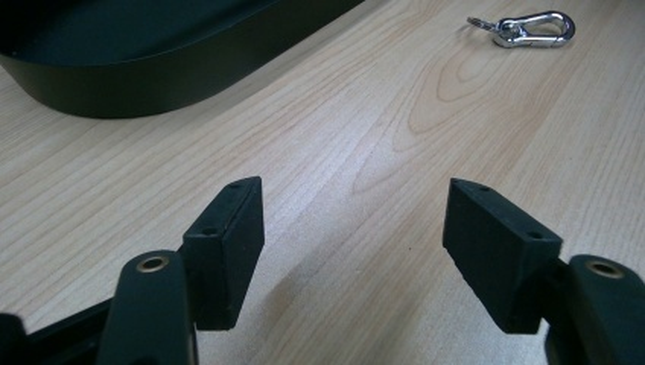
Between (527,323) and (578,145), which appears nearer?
(527,323)

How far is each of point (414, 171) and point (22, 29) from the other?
23.9 centimetres

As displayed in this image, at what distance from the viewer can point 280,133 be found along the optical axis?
15.8cm

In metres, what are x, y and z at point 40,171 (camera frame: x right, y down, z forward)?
(-0.125, -0.005, 0.145)

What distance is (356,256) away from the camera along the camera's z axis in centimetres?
12.3

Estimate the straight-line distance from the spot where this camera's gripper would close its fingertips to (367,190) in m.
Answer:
0.029

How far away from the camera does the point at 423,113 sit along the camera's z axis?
6.53 inches

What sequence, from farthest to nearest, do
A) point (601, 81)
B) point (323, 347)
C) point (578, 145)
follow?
1. point (601, 81)
2. point (578, 145)
3. point (323, 347)

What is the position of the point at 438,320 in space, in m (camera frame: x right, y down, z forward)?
(0.040, 0.047, 0.110)

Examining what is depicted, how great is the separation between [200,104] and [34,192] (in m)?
0.080

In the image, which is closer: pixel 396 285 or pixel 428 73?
pixel 396 285

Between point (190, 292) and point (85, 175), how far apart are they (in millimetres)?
116

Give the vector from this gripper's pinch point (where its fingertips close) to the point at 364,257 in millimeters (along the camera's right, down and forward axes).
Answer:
(5, 22, 10)

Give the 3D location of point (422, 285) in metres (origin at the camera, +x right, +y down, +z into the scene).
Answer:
(0.036, 0.037, 0.117)

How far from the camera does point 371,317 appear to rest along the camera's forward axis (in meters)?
0.111

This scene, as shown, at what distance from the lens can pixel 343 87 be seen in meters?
0.177

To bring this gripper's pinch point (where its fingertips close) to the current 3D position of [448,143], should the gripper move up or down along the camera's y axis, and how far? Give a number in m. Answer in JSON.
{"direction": "up", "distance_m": 0.025}

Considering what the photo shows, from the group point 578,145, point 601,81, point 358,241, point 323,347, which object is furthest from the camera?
point 601,81

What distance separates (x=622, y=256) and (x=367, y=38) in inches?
6.48

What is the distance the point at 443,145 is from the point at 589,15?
165 mm

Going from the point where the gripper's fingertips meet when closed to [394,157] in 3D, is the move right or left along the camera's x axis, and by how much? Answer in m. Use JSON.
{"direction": "right", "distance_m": 0.023}

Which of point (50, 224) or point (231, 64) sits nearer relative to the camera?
point (50, 224)

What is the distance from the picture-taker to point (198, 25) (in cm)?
20.7

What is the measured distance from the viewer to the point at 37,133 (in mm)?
158

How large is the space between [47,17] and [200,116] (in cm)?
14.0

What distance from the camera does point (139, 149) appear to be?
152 mm

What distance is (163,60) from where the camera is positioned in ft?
0.480
